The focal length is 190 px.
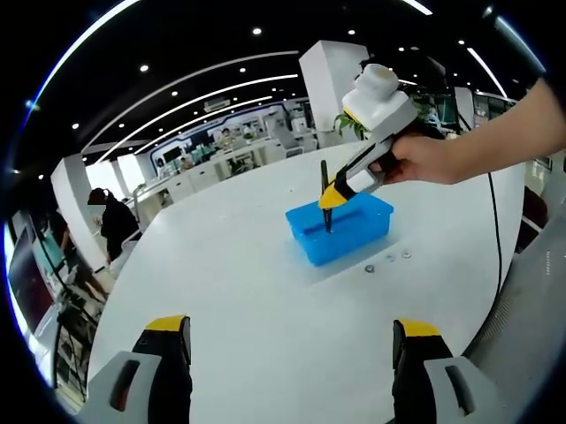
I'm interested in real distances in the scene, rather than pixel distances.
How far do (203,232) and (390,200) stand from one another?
516mm

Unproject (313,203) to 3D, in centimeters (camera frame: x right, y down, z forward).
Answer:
(4.2, -4.9, 36.6)

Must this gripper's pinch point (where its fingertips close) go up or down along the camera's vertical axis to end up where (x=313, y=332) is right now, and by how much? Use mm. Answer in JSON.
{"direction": "down", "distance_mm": 69}

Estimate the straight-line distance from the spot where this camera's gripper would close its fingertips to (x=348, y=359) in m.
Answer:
0.11

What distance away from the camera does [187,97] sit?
3.02 meters

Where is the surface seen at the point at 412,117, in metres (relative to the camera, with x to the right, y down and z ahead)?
(0.124, -0.114, 0.137)

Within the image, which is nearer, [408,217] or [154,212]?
[408,217]

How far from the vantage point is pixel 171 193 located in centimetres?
221.4

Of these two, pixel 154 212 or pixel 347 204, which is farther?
pixel 154 212

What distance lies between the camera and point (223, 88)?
330.8 centimetres

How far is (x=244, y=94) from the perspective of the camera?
163.94 inches

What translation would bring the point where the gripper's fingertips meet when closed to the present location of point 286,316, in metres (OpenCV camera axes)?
(-0.012, 0.060, 0.115)

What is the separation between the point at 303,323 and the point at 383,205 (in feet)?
0.80

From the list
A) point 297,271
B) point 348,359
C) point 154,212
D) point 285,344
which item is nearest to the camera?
point 348,359

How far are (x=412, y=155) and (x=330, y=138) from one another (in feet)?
10.56

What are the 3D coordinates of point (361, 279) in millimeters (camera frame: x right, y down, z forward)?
(100, 74, 251)

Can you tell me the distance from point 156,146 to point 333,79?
17.426 feet

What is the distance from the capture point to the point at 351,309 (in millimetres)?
216

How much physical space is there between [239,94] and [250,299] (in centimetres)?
566.8

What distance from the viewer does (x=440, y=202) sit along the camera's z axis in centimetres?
34.9

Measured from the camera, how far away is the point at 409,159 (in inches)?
6.46

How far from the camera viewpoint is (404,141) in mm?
154

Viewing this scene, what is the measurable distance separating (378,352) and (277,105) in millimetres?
5827

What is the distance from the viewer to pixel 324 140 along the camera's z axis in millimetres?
3107

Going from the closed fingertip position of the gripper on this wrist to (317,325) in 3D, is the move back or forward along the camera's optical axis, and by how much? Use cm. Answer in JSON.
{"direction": "forward", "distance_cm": 9.3}

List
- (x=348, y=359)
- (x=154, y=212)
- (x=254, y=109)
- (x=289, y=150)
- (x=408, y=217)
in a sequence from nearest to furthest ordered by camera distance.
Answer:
(x=348, y=359) < (x=408, y=217) < (x=289, y=150) < (x=154, y=212) < (x=254, y=109)

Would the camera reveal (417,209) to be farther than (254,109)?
No
